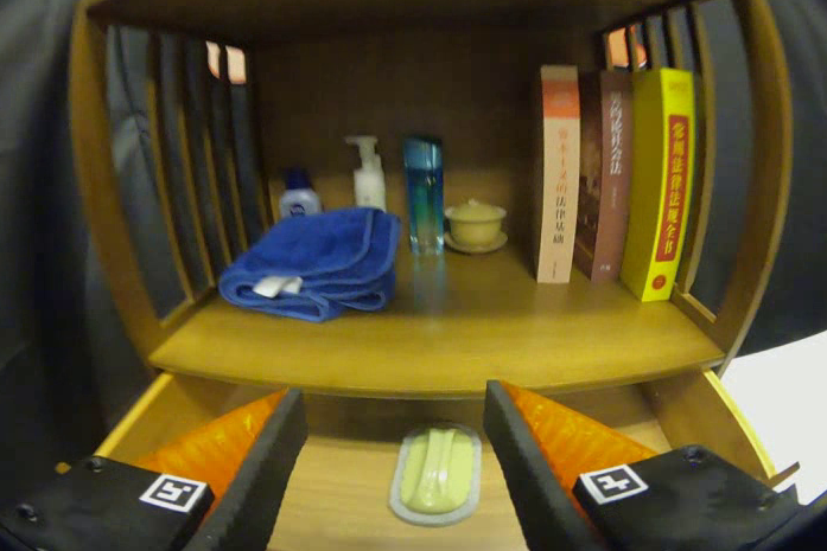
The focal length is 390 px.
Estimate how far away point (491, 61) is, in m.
0.565
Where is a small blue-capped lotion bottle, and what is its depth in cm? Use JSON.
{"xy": [420, 148], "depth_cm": 55.8}
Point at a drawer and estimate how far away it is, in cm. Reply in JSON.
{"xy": [325, 524], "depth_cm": 28.0}
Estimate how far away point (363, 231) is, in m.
0.483
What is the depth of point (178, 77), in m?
0.398
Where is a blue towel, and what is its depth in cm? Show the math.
Position in the image: (331, 249)
Edge pixels: (220, 281), (394, 256)
Size in the image = √((394 − 220)² + (281 − 256)²) = 176 px
Actual size ≈ 21.8 cm
Depth = focal length × actual size / size in the image = 390 × 21.8 / 176 = 48.3 cm
